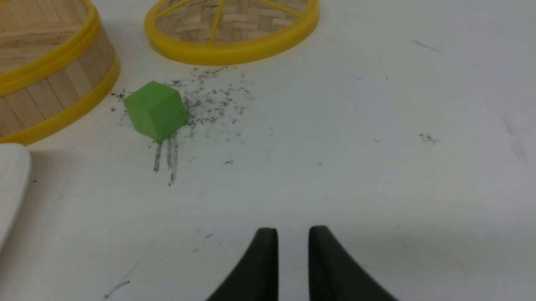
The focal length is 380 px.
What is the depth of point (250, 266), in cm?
9.0
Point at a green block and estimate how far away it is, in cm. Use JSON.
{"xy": [157, 111], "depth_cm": 31.1}
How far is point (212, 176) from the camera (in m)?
0.291
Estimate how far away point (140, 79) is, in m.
0.406
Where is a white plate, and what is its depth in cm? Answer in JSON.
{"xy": [15, 159], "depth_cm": 29.5}
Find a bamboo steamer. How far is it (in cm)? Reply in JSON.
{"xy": [58, 59], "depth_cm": 32.9}
